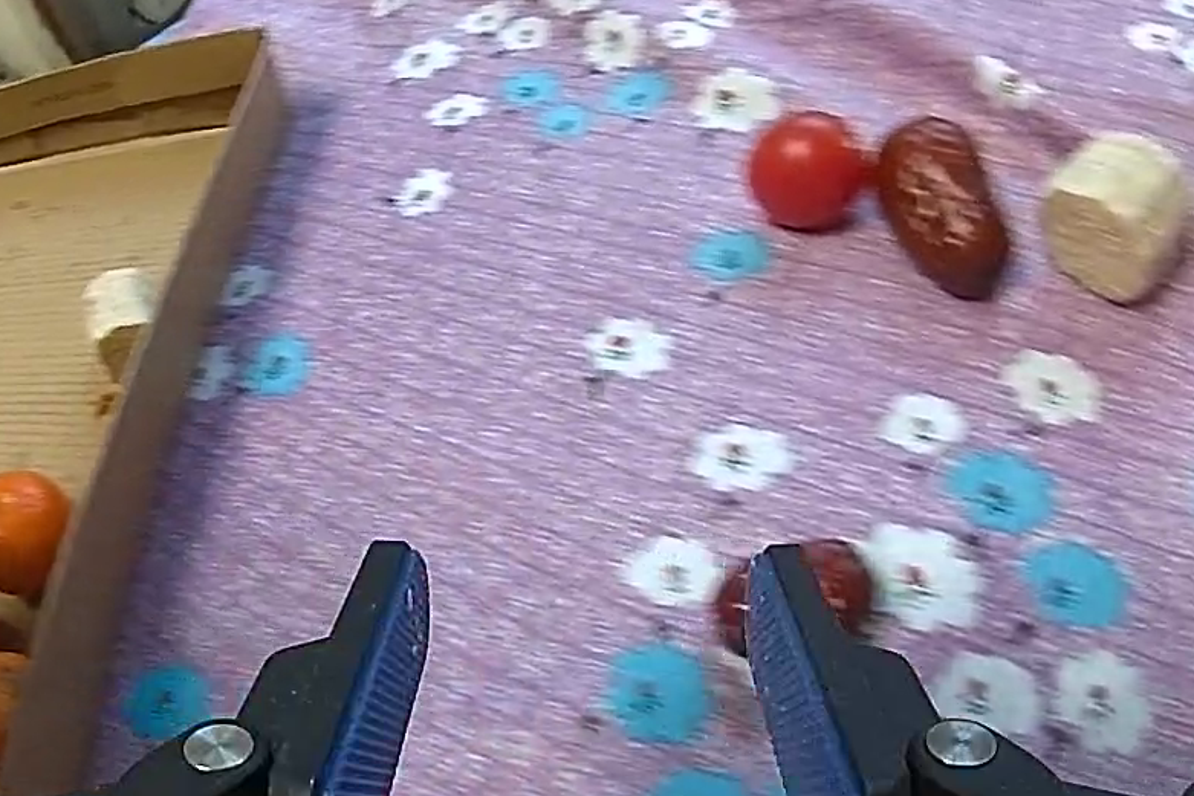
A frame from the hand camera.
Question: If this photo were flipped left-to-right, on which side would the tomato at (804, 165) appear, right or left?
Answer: Left

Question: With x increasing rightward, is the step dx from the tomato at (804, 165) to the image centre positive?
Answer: No

